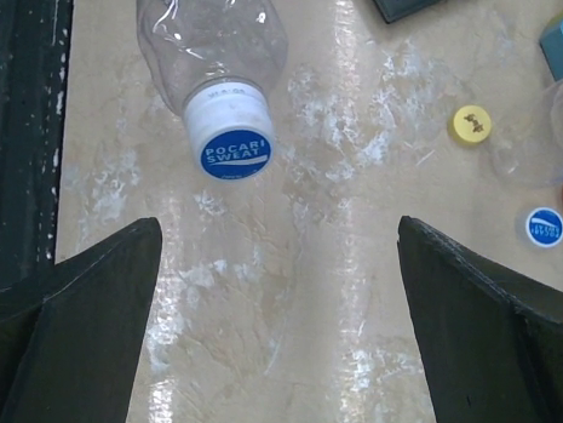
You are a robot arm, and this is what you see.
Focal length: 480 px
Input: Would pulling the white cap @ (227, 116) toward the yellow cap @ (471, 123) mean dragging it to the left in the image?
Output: no
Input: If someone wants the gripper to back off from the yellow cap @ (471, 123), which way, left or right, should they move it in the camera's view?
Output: left
